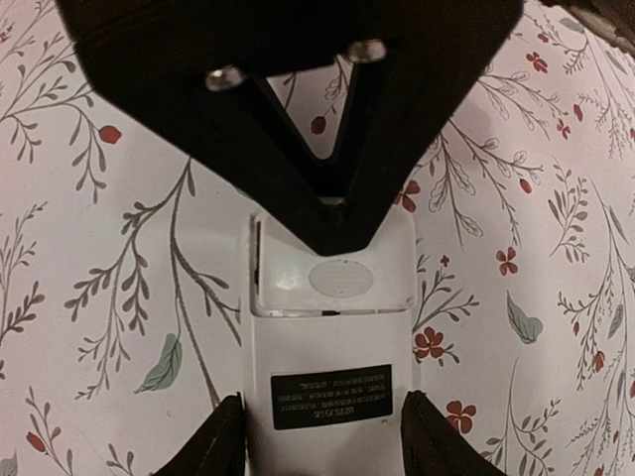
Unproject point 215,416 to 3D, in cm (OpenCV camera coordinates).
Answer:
(-2.7, 4.7, 7.7)

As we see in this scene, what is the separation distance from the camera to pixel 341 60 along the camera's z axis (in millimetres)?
133

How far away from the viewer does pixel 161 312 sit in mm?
107

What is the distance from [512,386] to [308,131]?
13.6 centimetres

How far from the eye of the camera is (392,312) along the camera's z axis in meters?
0.100

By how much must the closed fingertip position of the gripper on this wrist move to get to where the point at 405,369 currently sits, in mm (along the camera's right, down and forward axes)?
(26, -11, 4)

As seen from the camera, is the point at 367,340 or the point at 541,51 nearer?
the point at 367,340

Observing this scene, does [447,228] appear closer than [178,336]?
No

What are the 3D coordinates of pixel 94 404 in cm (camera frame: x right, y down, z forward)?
(-8.3, 6.2, 9.6)

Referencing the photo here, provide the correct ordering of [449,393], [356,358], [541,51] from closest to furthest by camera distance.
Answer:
1. [356,358]
2. [449,393]
3. [541,51]

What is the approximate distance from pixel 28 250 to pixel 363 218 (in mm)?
130

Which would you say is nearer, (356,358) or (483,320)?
(356,358)

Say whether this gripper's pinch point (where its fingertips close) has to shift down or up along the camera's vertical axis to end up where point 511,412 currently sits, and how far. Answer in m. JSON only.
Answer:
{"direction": "down", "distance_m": 0.024}

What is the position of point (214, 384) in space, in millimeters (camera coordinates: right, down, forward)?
(-36, 51, 105)

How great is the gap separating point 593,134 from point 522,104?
6.3 centimetres

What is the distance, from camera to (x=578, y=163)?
0.481 ft

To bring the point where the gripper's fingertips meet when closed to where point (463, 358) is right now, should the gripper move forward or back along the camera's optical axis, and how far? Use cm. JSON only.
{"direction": "forward", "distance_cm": 2.6}

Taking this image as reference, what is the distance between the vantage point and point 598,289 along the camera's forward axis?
0.135 m

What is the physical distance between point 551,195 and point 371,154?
0.127 metres

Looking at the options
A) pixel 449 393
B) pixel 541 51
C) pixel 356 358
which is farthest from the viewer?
pixel 541 51

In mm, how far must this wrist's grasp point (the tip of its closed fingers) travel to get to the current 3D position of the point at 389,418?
21

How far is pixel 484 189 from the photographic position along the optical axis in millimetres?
133

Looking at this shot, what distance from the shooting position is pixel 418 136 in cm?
6.0

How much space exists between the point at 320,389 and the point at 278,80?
11.4 centimetres

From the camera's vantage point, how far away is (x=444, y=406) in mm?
114

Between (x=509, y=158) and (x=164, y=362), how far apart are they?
0.167m

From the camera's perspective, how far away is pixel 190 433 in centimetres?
10.0
